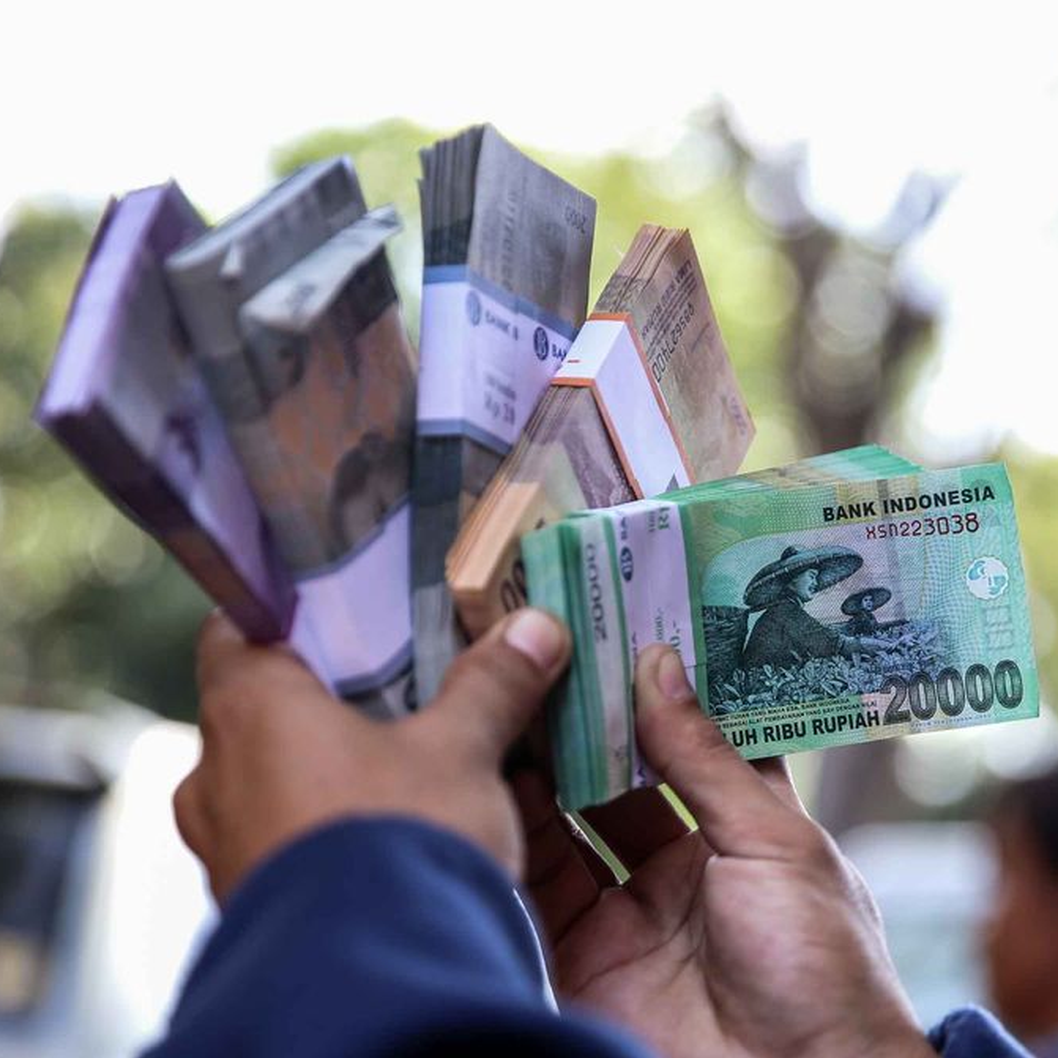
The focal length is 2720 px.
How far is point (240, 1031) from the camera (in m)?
0.515
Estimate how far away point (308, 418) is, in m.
0.634
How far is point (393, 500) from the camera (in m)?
0.665
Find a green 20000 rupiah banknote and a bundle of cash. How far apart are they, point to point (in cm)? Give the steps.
Green 20000 rupiah banknote: pixel (789, 612), depth: about 73.0 cm
Bundle of cash: pixel (486, 338), depth: about 68.4 cm
Difference across the image: about 10.3 cm
Depth difference = 73.0 - 68.4 = 4.6 cm
Total distance = sqrt(difference across the image^2 + depth difference^2) = sqrt(10.3^2 + 4.6^2) = 11.3 cm
